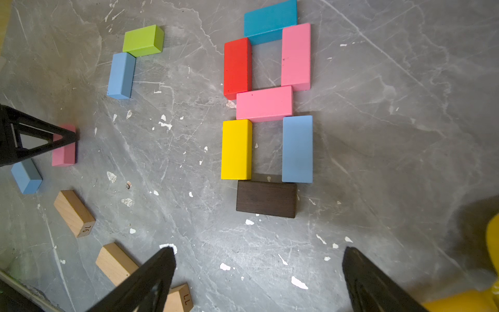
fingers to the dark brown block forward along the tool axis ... 7.4 centimeters
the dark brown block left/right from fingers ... 1.0 centimeters right
